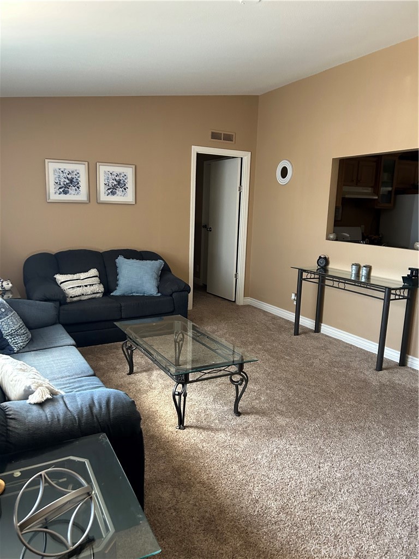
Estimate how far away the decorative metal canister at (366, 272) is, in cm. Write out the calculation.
Endpoints: (366, 264), (365, 282)
Actual span ≈ 16.7 cm
Span in pixels = √((366 - 365)² + (282 - 264)²) = 18 px
Focal length ≈ 410 px
Distance = focal length · actual span / span in pixels = 410 · 16.7 / 18 = 380.4 cm
